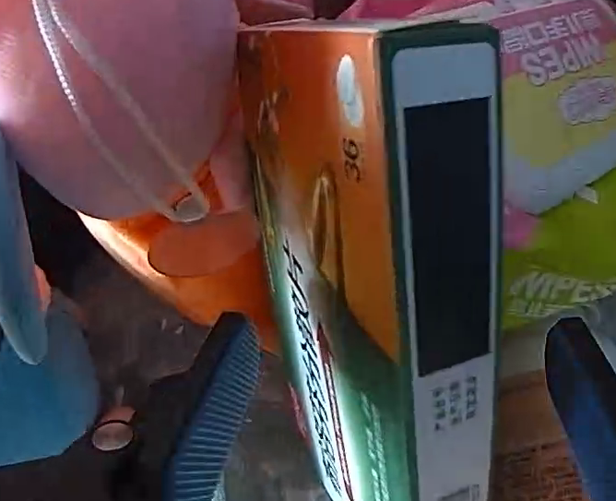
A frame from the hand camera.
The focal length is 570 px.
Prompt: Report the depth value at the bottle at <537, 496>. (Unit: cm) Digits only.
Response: 12.3

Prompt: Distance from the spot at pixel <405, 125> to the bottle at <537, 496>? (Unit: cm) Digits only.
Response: 10.4

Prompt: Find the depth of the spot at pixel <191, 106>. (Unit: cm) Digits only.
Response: 10.8

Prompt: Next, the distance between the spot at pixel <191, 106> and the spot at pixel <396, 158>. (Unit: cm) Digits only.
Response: 5.4

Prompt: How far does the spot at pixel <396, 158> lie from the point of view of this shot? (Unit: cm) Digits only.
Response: 7.0

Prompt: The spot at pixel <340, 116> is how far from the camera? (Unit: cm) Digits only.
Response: 7.9

